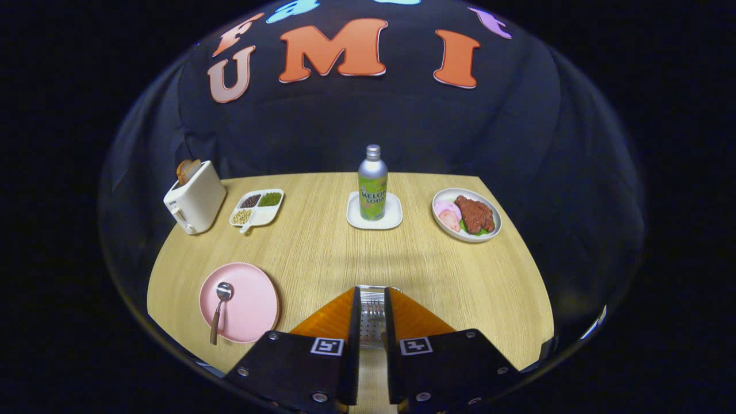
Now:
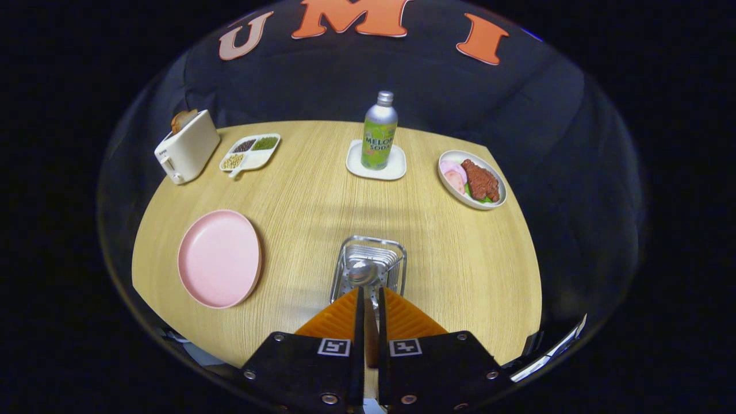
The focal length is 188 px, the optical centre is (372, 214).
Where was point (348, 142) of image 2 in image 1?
[346, 194]
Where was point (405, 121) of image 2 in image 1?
[397, 165]
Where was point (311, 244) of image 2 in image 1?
[322, 292]
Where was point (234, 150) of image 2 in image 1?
[242, 206]
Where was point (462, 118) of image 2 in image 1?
[449, 153]
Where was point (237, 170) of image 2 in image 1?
[247, 226]
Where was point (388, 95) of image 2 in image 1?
[376, 149]
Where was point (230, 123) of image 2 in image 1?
[233, 174]
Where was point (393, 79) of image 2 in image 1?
[380, 121]
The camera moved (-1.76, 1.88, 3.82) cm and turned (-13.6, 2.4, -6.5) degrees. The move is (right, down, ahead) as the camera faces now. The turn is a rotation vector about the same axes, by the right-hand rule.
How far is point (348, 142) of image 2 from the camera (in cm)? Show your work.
Same point in image 1: (346, 194)
Lens distortion: too large to triangulate
Estimated depth: about 48.2 cm
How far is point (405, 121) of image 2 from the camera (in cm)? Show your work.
Same point in image 1: (397, 165)
Lens distortion: too large to triangulate
Estimated depth: about 58.7 cm
